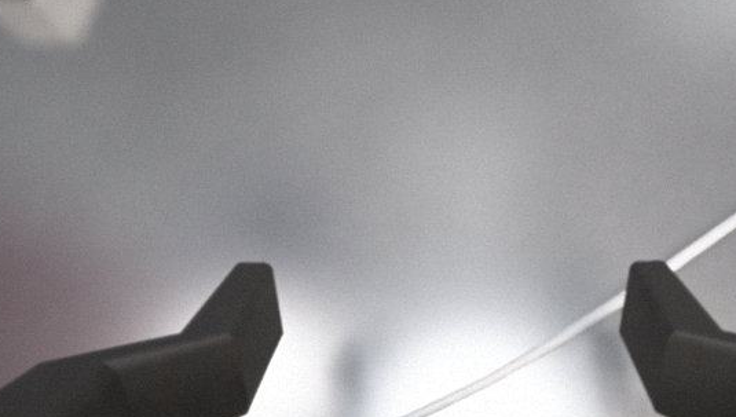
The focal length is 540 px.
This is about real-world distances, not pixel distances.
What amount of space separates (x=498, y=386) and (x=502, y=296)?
2.2 cm

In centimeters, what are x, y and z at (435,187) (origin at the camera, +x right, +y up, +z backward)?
(2.0, 0.6, -15.3)

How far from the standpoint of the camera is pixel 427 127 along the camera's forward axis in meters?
0.163

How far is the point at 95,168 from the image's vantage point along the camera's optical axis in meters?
0.183

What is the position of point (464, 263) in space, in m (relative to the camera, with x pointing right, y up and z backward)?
(0.026, -0.015, -0.141)

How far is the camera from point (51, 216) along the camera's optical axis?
17.9 centimetres

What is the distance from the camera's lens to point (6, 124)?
200 mm

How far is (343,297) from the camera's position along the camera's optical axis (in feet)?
0.477

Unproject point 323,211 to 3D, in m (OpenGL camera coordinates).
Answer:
(-0.012, -0.001, -0.158)

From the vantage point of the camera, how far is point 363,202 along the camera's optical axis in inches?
6.15

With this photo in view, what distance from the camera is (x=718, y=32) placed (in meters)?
0.154

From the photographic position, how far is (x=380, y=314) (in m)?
0.141

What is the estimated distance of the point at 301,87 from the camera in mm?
180
